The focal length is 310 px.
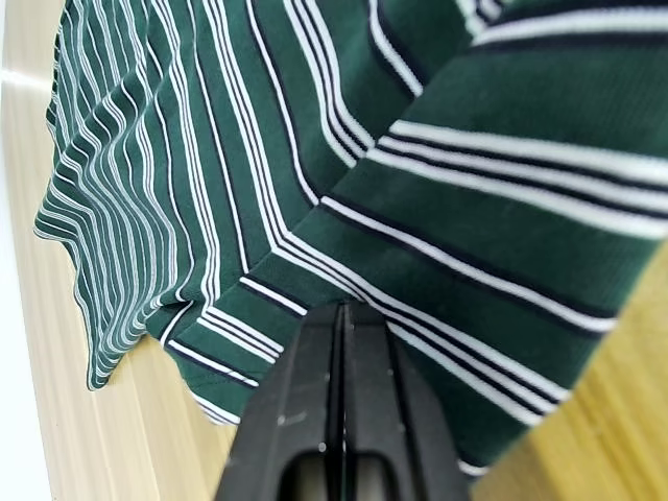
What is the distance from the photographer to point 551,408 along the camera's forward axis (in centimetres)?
7.3

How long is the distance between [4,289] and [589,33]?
86.7cm

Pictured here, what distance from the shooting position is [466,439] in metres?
0.08

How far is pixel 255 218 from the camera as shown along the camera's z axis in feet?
0.39

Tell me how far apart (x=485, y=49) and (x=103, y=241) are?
27.3 cm

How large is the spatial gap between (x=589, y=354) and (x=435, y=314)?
0.03m

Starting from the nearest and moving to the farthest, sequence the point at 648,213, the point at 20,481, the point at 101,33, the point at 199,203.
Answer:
the point at 648,213 → the point at 199,203 → the point at 101,33 → the point at 20,481

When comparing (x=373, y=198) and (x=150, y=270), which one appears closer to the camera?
(x=373, y=198)

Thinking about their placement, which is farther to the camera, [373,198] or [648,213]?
[373,198]

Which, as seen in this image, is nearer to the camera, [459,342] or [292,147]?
[459,342]

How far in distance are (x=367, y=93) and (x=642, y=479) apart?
0.11 meters

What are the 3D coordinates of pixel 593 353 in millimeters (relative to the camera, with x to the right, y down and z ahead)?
(56, 18, 69)

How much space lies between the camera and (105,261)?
239mm

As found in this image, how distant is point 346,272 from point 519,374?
50 mm

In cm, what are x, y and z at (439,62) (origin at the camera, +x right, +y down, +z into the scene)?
(2.3, -4.9, 7.3)

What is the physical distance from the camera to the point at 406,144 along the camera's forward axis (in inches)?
3.09

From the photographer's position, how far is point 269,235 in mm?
115

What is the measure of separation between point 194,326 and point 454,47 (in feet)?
0.43

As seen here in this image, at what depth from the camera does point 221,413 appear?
132 mm

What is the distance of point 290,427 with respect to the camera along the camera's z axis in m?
0.06

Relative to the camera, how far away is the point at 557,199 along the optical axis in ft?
0.21

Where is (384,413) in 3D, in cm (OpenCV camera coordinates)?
(0.8, 2.6, 5.7)

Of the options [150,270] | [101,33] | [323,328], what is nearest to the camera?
[323,328]
